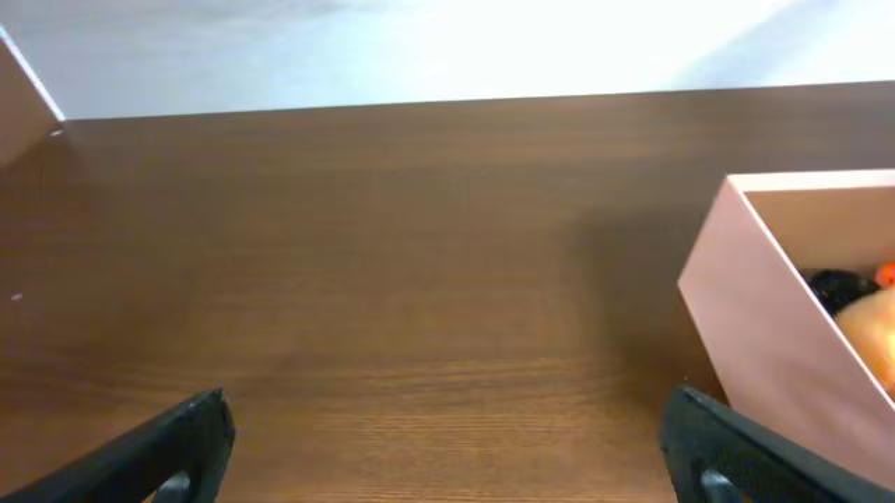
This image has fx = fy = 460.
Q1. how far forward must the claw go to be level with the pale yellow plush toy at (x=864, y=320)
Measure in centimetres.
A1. 14.3 centimetres more.

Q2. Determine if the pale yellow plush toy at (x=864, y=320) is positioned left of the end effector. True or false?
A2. False

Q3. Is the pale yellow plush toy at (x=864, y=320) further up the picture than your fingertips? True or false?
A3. True.

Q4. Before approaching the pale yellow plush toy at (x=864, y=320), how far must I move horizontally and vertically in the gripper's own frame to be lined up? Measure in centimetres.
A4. Shift 23.7 centimetres right and 7.5 centimetres down.

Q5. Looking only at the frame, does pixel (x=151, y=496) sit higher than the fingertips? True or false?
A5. False.

